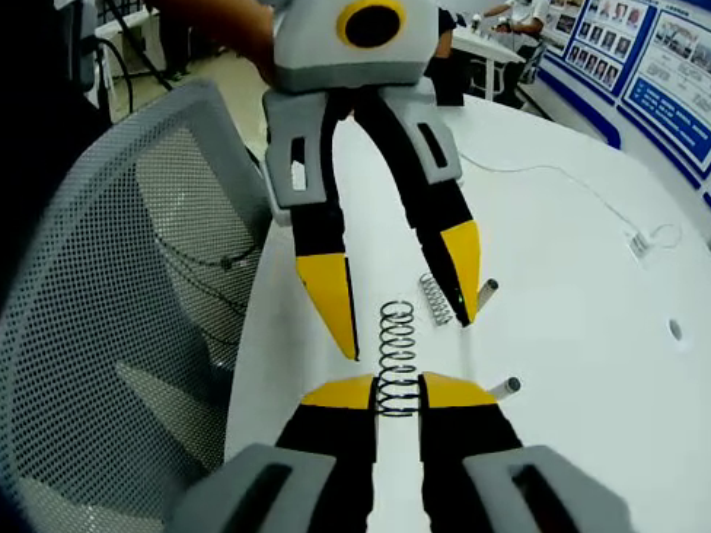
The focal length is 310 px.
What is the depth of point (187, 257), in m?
0.23
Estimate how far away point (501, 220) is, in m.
0.41
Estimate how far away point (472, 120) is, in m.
0.64
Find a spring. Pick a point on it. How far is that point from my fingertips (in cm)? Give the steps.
Where the fingertips would meet: at (409, 371), depth ≈ 12.5 cm
Spring: at (442, 313), depth ≈ 27.4 cm
Ahead = object depth - fingertip depth = 27.4 - 12.5 = 14.9 cm
Right of the fingertips ≈ 3.5 cm
Down from the fingertips ≈ 1.5 cm
Straight-line distance = sqrt(ahead^2 + right^2 + down^2) = sqrt(14.9^2 + 3.5^2 + 1.5^2) = 15.4 cm
